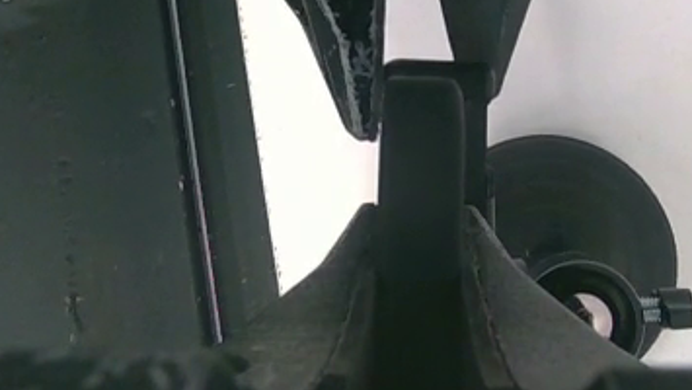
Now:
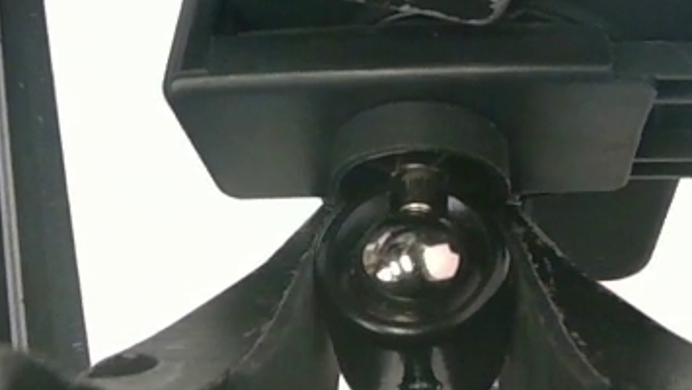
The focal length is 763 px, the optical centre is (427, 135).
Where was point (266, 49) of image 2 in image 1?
moved
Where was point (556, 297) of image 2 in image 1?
on the gripper
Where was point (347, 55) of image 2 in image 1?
moved
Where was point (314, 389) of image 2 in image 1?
on the gripper
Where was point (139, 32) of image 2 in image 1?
out of view
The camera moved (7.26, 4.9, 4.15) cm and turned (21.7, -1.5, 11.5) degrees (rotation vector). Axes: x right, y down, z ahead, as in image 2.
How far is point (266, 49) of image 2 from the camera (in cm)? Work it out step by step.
In image 1: it moved, so can't triangulate
Depth ≈ 11.6 cm
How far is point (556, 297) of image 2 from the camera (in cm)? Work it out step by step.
In image 1: it moves with the camera, so can't triangulate
Depth ≈ 9.7 cm
